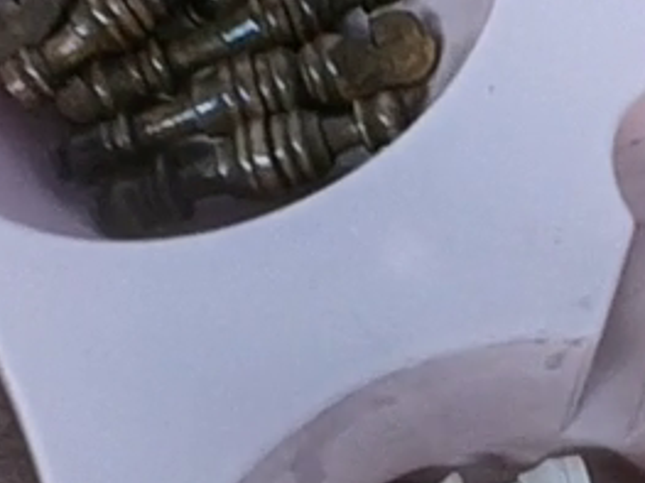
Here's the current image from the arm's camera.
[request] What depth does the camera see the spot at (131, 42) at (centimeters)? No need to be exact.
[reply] 17 centimeters.
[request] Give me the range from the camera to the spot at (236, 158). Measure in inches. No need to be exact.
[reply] It's about 6 inches away.
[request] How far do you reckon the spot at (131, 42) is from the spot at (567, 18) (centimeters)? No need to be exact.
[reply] approx 9 centimeters
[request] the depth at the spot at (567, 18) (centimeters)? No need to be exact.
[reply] Roughly 13 centimeters from the viewpoint.
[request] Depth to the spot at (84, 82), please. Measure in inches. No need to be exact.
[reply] I'd estimate 7 inches.
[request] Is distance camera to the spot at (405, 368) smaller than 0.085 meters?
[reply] No.
